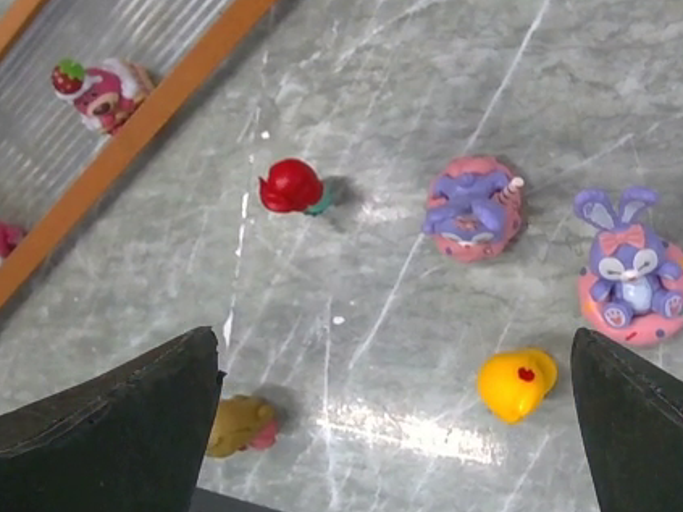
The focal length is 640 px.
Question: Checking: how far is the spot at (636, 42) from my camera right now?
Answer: ~35.1cm

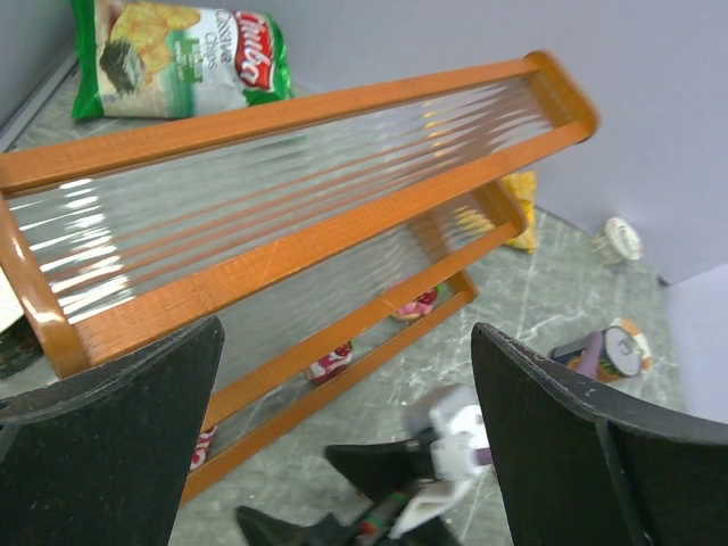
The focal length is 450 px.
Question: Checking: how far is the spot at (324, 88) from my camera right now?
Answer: ~73.1cm

